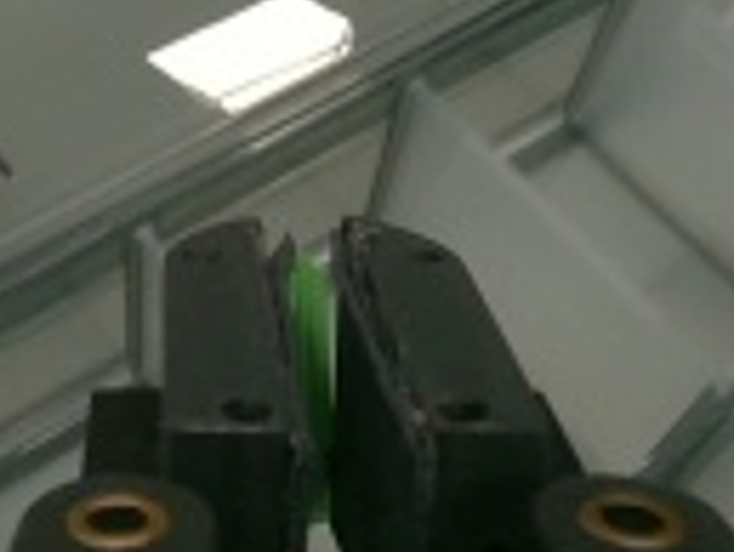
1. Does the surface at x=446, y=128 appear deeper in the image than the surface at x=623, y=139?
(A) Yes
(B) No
B
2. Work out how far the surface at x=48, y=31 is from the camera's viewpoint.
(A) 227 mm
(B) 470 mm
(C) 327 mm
A
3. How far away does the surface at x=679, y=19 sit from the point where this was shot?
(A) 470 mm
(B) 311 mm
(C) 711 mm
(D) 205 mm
D
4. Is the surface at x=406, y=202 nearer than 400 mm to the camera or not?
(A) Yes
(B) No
A
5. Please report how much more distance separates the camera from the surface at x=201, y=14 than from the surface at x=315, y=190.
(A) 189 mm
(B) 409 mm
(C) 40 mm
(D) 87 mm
C
